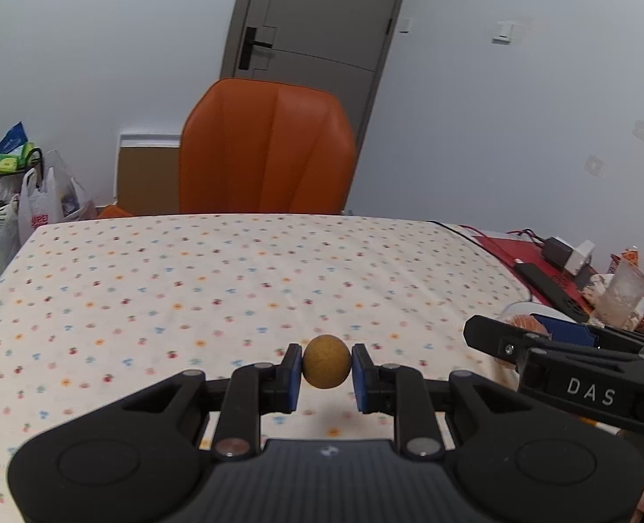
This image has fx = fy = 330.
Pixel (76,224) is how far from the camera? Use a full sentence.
Seen from the camera, pixel (76,224) lies at a depth of 340 millimeters.

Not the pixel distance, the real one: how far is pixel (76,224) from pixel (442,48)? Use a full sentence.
The actual distance between pixel (76,224) and pixel (442,48) is close to 1541 millimeters.

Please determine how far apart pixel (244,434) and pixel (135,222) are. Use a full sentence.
The vector from pixel (244,434) to pixel (135,222) has a length of 392 millimeters.

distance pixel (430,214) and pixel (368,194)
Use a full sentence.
From pixel (430,214) to pixel (368,194) it is 553 millimeters.

